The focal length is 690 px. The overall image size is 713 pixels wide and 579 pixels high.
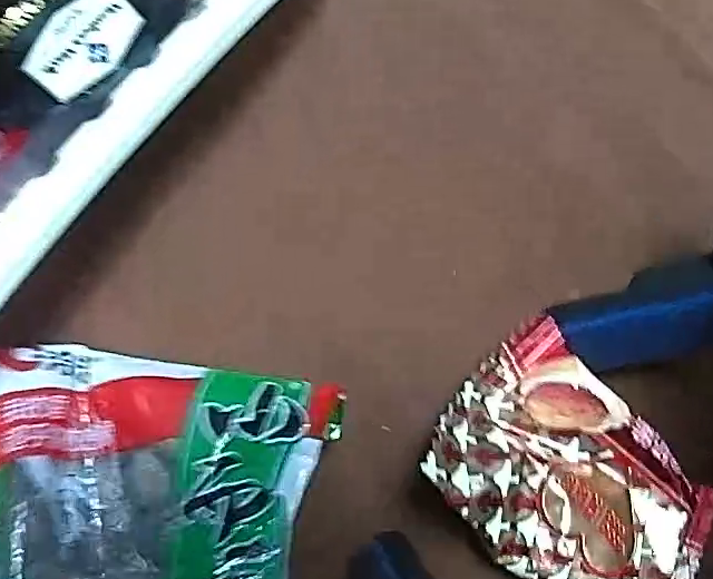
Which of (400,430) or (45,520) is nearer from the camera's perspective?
(45,520)

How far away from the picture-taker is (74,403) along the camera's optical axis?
117mm

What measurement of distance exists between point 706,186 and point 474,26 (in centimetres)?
8.7

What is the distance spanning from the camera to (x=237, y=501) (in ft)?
0.40

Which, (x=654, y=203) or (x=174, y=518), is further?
(x=654, y=203)

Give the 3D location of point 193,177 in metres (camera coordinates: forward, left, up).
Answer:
(0.148, 0.035, 0.025)

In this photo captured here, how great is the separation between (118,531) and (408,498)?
5.8 cm

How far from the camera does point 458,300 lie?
155 millimetres

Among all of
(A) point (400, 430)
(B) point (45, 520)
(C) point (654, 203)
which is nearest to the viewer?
(B) point (45, 520)

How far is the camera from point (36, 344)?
125 millimetres

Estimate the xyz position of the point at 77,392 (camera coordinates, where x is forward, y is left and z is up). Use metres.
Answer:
(0.118, 0.051, -0.019)

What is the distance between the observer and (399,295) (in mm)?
151

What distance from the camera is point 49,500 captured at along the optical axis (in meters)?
0.11

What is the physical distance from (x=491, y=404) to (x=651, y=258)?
72mm

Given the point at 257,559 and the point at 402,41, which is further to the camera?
the point at 402,41

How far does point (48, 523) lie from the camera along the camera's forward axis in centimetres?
10.7

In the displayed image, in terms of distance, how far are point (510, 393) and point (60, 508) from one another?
9.4 centimetres

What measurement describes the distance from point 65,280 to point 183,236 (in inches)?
1.04

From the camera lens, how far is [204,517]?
11.7cm

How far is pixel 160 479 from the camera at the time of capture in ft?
0.39

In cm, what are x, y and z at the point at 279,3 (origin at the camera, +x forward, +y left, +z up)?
(17.6, 1.7, 7.8)

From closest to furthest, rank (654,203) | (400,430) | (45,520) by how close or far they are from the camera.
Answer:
(45,520)
(400,430)
(654,203)

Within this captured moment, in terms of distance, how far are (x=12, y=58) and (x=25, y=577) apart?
4.09 inches
